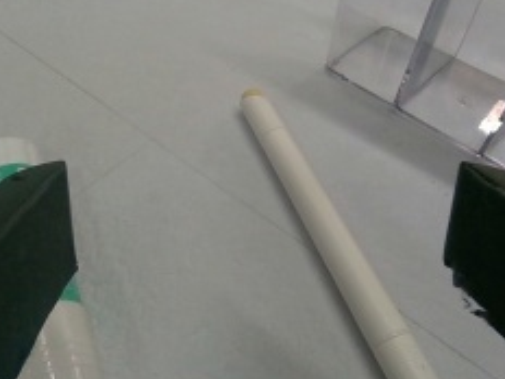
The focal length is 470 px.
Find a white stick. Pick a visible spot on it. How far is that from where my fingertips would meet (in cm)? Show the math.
Where the fingertips would meet: at (253, 196), depth ≈ 11.2 cm
White stick: at (331, 253), depth ≈ 16.1 cm
Ahead = object depth − fingertip depth = 16.1 − 11.2 = 4.9 cm
Right of the fingertips ≈ 3.1 cm
Down from the fingertips ≈ 2.3 cm
Distance = √(ahead² + right² + down²) = √(4.9² + 3.1² + 2.3²) = 6.2 cm
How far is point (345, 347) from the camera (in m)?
0.149
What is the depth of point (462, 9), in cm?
17.2
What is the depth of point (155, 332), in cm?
15.2
